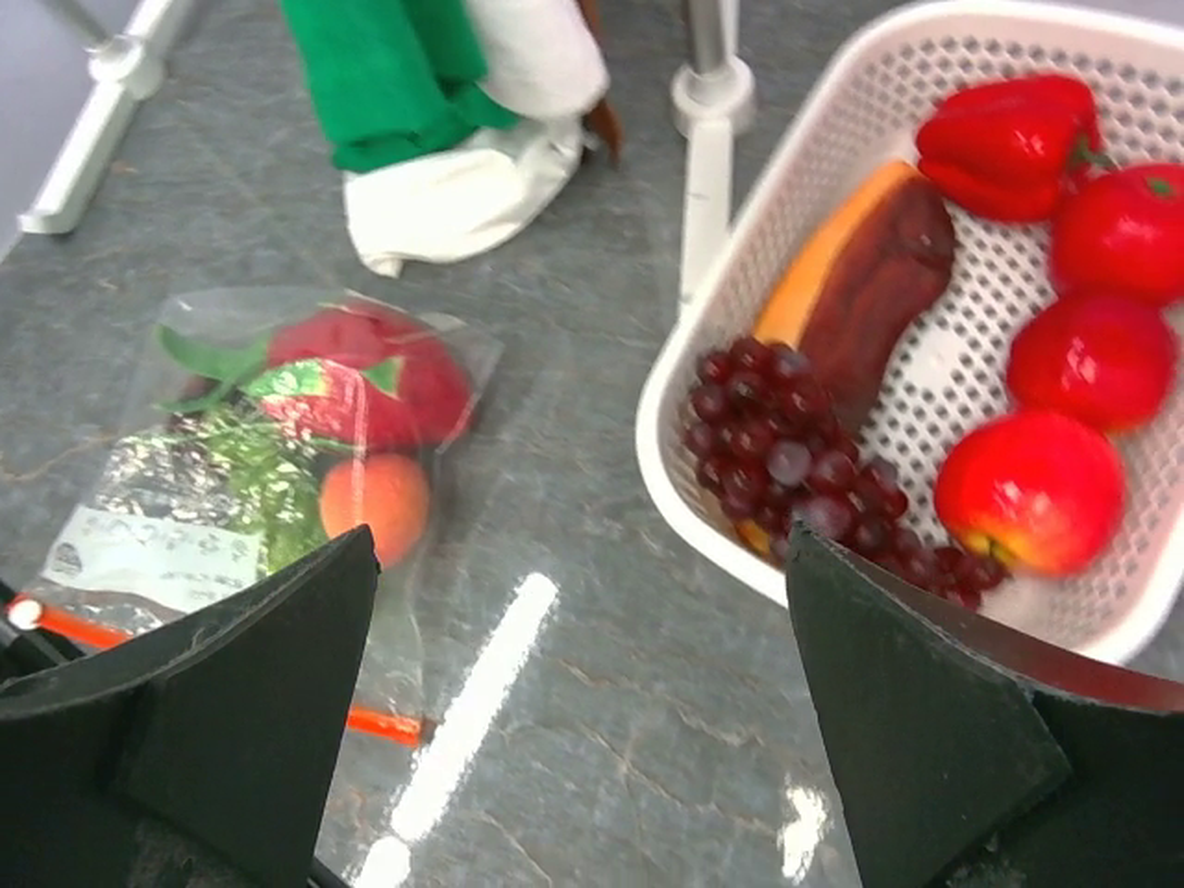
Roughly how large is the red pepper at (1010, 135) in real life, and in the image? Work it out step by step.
Actual size ~ 8.5 cm
Opposite edges: (953, 93), (1070, 179)
Size in pixels = sqrt((1070 - 953)**2 + (179 - 93)**2) = 145 px
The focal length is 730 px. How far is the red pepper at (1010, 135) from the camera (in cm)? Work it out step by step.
Depth = focal length * actual size / size in pixels = 730 * 8.5 / 145 = 42.8 cm
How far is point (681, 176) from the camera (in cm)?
51.2
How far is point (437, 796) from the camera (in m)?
0.41
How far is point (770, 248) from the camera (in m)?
0.41
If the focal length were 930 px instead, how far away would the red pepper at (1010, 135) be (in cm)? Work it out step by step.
Depth = focal length * actual size / size in pixels = 930 * 8.5 / 145 = 54.5 cm
